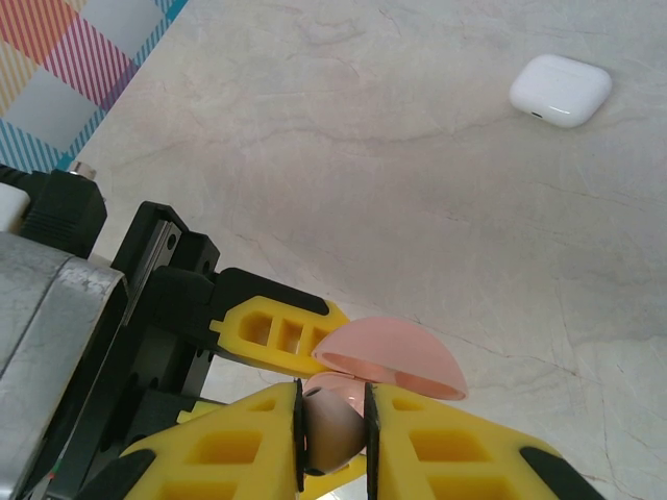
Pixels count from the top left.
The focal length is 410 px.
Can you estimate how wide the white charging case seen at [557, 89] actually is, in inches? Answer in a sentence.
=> For the white charging case seen at [557, 89], the width is 2.3in.
